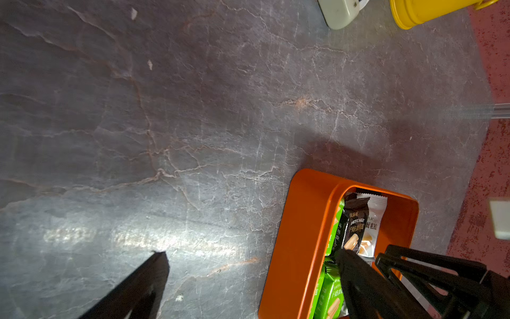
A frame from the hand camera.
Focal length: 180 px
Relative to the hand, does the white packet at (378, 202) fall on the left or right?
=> Going by the photo, right.
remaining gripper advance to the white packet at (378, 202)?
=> About 135 millimetres, forward only.
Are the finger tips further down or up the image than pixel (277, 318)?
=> The finger tips are further up in the image.
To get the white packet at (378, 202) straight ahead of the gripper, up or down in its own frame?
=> Shift down.
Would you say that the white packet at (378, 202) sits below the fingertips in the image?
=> No.
